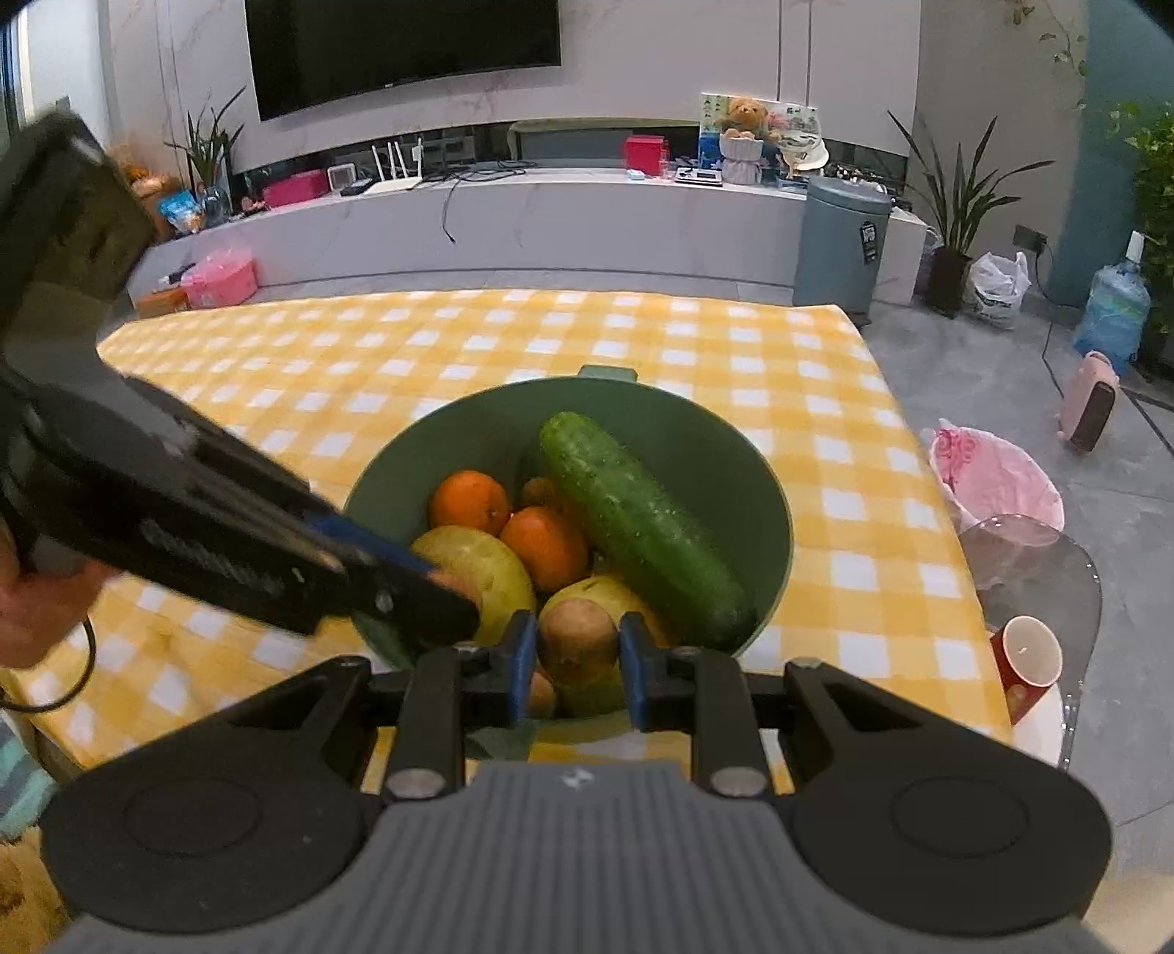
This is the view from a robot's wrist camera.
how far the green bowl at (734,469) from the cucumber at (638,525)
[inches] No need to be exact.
Around 3 inches
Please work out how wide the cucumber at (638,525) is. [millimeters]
Around 37 millimeters
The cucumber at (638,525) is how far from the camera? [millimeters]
Around 208 millimeters
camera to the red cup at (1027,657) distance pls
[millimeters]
Around 370 millimeters
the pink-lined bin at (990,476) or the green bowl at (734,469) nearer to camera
The green bowl
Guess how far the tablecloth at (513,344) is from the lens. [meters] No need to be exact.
Around 0.49 meters
